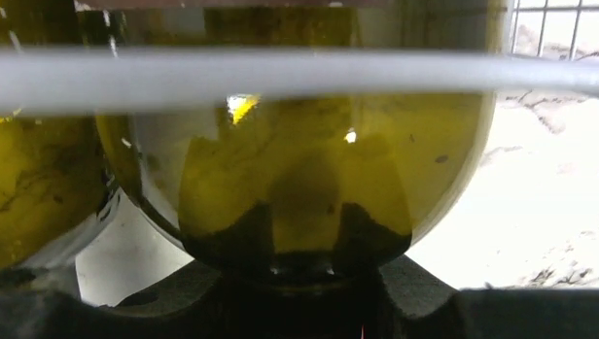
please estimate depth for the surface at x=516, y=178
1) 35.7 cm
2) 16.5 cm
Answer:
2) 16.5 cm
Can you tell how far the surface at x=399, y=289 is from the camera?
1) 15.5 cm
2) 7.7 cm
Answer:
2) 7.7 cm
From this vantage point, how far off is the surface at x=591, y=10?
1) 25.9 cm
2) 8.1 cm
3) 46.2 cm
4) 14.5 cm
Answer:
4) 14.5 cm
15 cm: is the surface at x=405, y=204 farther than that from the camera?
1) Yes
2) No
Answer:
2) No
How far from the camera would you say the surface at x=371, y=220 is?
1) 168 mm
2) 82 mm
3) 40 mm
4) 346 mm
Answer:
2) 82 mm
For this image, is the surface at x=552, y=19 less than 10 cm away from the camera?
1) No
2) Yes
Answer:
1) No
